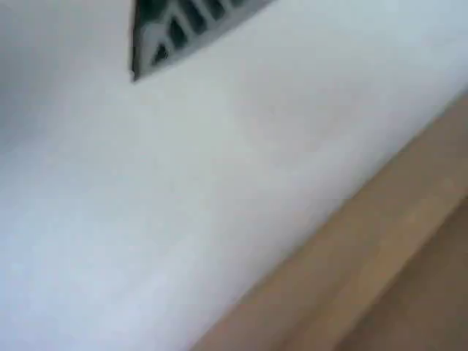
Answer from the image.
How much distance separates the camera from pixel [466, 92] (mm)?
124
